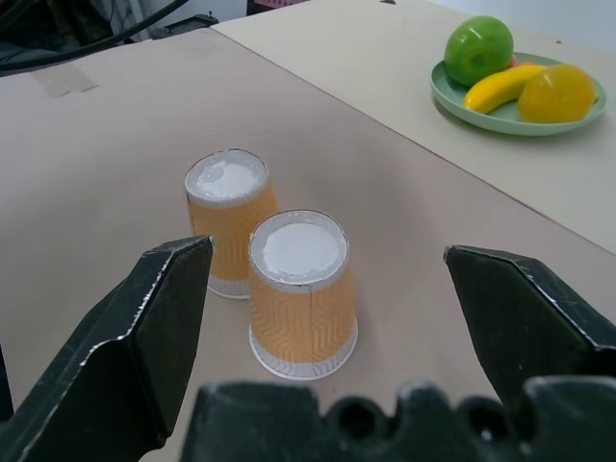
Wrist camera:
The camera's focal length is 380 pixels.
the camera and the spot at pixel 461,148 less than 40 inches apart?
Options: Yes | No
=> Yes
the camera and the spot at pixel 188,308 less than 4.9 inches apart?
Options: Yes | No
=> Yes
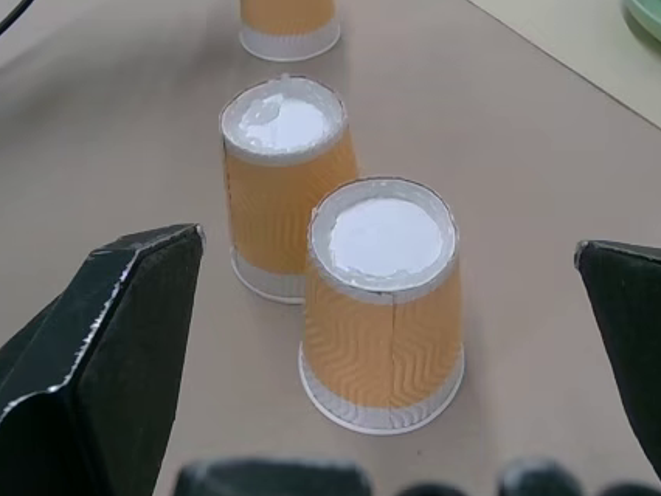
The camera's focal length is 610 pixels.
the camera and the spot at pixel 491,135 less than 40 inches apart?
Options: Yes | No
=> Yes
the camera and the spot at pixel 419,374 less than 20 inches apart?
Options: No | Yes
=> Yes
